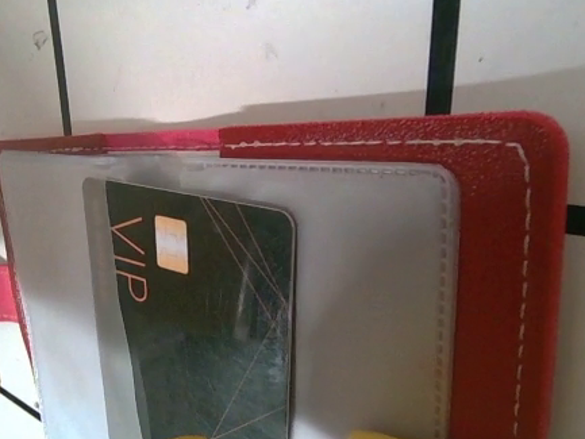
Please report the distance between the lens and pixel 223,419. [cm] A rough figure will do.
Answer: 11 cm.
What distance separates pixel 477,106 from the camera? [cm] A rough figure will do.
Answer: 8 cm.
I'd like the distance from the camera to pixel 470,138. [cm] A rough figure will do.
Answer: 7 cm.
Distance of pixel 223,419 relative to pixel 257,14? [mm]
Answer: 78 mm.
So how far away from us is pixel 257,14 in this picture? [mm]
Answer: 97 mm.
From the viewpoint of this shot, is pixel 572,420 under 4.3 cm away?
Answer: Nope.
